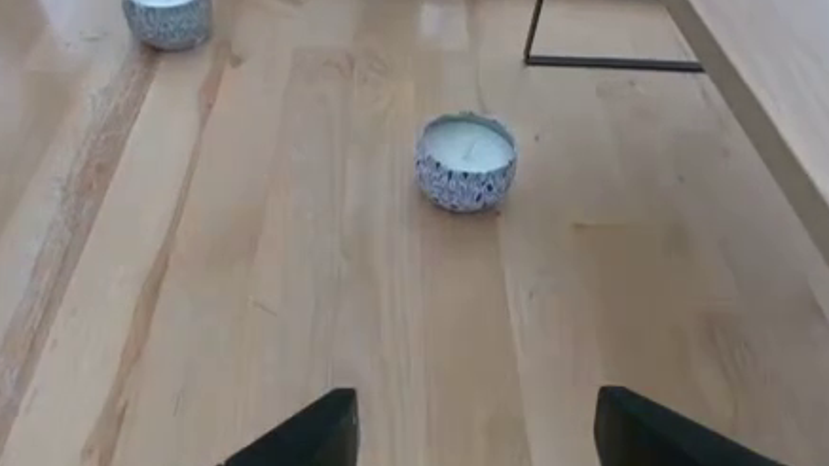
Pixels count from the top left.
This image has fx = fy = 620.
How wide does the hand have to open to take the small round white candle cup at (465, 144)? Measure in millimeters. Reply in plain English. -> The width across the small round white candle cup at (465, 144) works out to 58 mm.
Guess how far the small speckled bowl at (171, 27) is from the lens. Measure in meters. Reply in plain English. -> The small speckled bowl at (171, 27) has a depth from the camera of 0.439 m.
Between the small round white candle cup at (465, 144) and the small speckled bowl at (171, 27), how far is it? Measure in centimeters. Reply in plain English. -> The 3D distance between the small speckled bowl at (171, 27) and the small round white candle cup at (465, 144) comes to 24.3 cm.
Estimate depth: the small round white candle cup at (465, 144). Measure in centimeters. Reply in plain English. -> The camera is separated from the small round white candle cup at (465, 144) by 36.5 cm.
